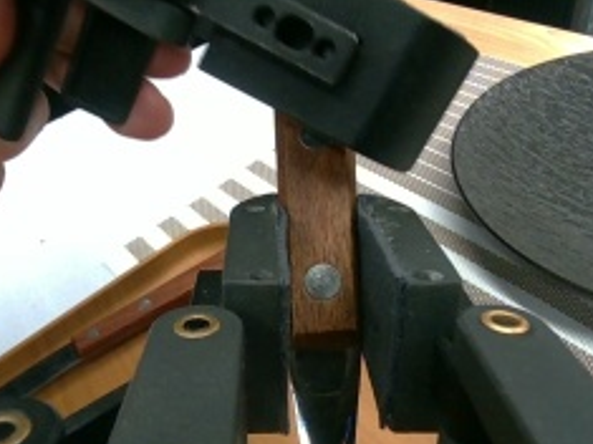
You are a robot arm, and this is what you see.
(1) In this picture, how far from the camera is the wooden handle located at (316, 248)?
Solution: 9 centimeters
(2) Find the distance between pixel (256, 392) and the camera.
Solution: 8 centimeters
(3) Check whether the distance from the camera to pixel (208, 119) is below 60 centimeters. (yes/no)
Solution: yes
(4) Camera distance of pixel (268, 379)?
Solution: 8 centimeters
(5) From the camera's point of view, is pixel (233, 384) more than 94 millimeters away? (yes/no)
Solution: no
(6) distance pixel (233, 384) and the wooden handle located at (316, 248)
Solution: 3 centimeters
